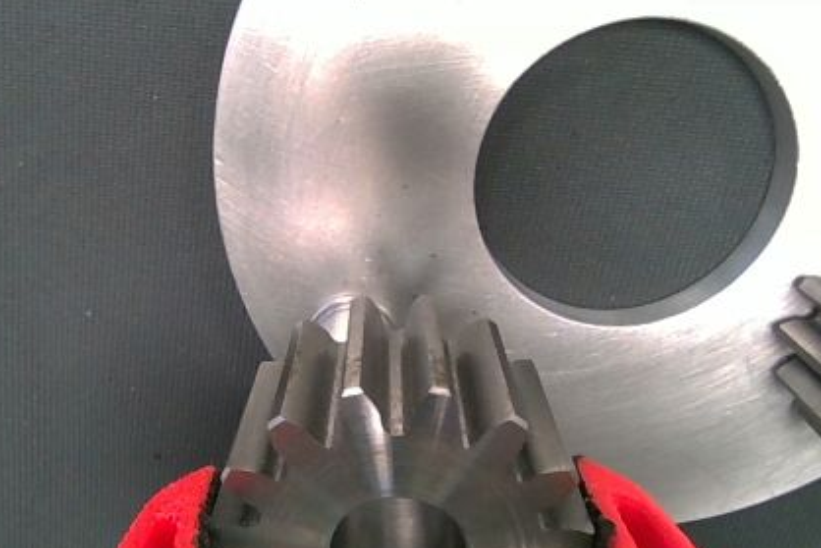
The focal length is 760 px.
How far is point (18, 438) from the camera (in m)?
0.157
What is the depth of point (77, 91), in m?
0.128
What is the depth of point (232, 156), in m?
0.121
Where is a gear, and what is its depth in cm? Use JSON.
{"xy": [401, 490], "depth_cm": 8.1}
